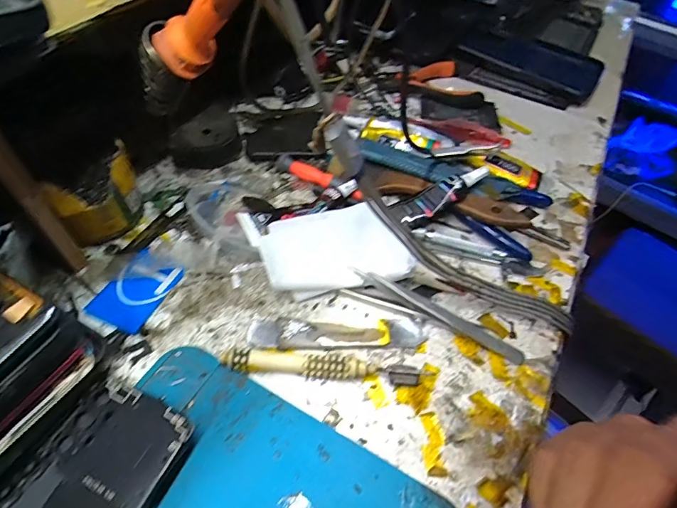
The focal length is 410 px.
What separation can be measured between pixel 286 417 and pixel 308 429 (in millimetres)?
14

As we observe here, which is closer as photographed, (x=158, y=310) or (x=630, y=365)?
(x=158, y=310)

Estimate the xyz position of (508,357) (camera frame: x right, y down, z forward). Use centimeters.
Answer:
(11.0, 6.7, 26.3)

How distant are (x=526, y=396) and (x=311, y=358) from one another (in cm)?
13.3

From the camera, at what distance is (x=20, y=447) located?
0.696ft

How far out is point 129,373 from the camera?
9.67 inches

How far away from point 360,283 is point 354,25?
1.125 feet

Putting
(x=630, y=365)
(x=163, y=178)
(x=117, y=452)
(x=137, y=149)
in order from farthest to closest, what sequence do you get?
(x=630, y=365)
(x=137, y=149)
(x=163, y=178)
(x=117, y=452)

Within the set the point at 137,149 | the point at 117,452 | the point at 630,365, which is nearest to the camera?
the point at 117,452

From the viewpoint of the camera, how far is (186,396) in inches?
9.31

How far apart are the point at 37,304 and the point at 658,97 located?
4.064ft

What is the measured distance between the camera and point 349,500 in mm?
209

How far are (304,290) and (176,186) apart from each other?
6.14 inches

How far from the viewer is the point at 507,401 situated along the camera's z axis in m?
0.245

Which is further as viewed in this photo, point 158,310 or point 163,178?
point 163,178

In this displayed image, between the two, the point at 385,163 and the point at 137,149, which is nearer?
the point at 385,163

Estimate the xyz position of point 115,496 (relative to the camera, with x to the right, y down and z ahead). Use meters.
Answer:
(-0.106, 0.116, 0.194)

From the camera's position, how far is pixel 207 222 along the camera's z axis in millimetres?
320

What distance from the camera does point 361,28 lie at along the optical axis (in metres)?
0.473

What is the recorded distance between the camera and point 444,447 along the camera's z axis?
22.8 centimetres

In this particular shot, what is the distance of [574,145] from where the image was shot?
0.415m

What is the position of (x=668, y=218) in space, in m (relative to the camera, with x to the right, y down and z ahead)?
(0.738, -0.080, 0.911)

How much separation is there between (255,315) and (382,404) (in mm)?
101
